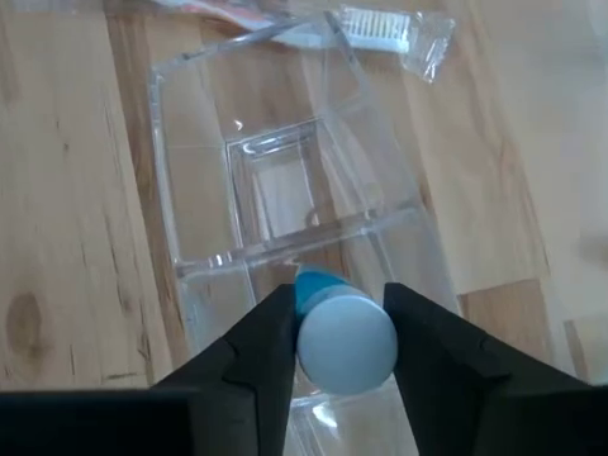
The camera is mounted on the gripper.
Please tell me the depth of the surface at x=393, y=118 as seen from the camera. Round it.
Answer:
Roughly 19 cm from the viewpoint.
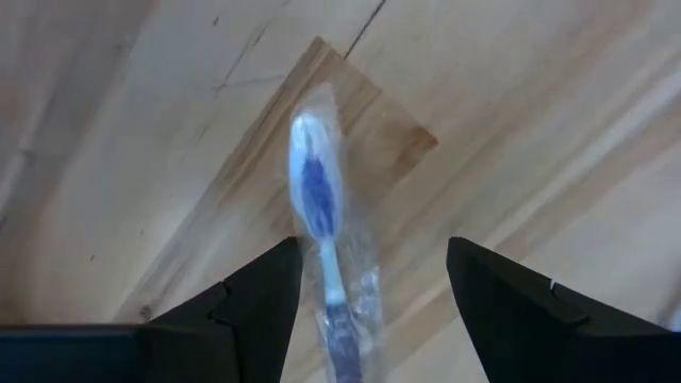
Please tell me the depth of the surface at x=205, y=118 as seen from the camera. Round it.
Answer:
Roughly 9 cm from the viewpoint.
